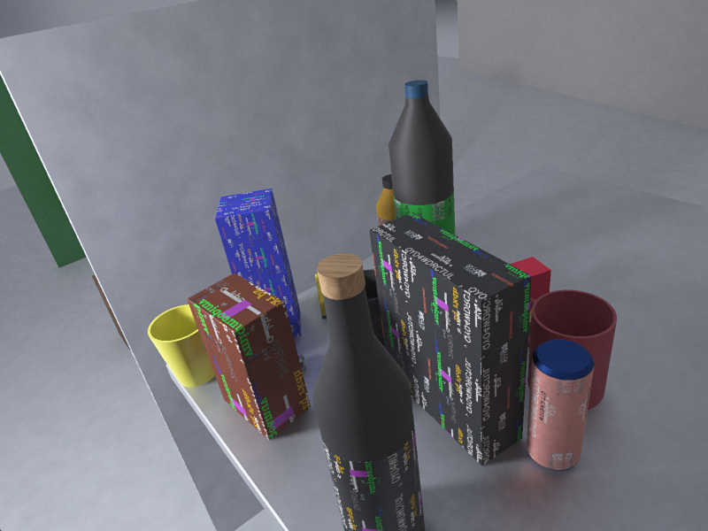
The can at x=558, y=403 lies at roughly 47.5 cm from the camera.
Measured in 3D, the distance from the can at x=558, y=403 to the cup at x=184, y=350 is 44.2 cm.
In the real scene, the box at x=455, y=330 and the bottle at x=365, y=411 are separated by 15.2 cm, point to point.
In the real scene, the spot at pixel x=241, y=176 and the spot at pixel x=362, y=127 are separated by 32.3 cm, point to point.
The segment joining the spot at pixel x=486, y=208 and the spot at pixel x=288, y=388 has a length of 59.8 cm.
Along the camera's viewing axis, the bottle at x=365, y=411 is 36.9 cm out.
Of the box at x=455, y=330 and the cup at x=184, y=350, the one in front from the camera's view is the box.
